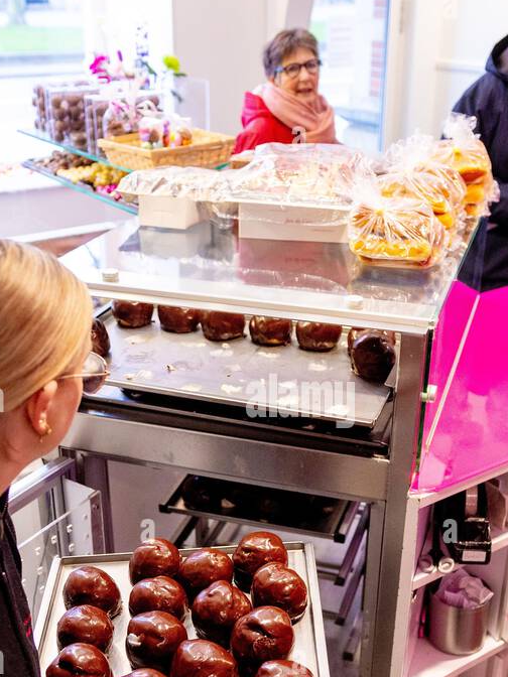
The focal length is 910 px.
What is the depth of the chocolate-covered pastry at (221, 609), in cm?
166.3
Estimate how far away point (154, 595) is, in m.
1.688
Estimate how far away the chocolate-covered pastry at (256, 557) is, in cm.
179.9
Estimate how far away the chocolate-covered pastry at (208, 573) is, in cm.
176.0
